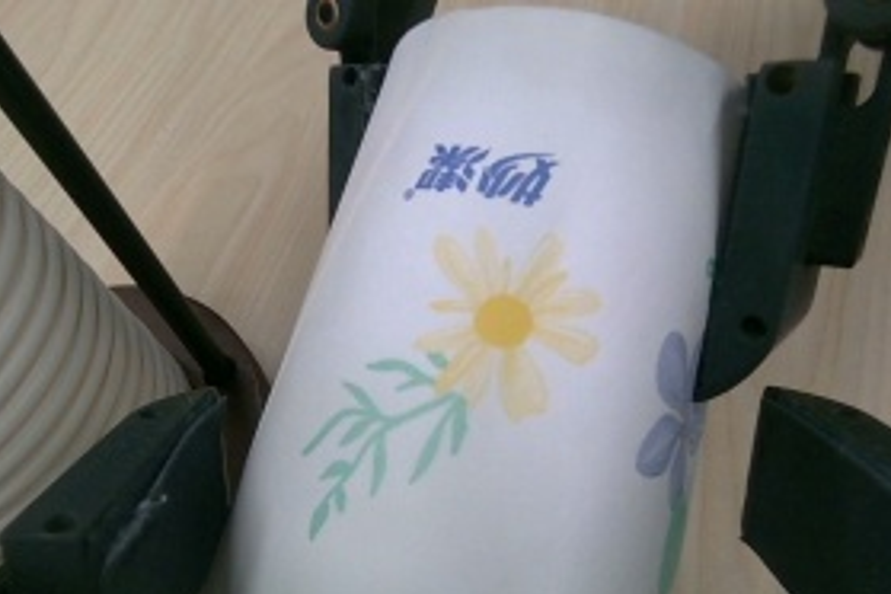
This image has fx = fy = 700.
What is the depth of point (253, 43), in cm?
27.2
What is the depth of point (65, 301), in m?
0.12
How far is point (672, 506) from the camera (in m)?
0.08
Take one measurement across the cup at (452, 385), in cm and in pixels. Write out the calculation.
Actual size: about 5.0 cm
Edge pixels: (281, 364), (699, 417)
Apparent size = sqrt((699 - 281)^2 + (417 - 364)^2) = 421 px
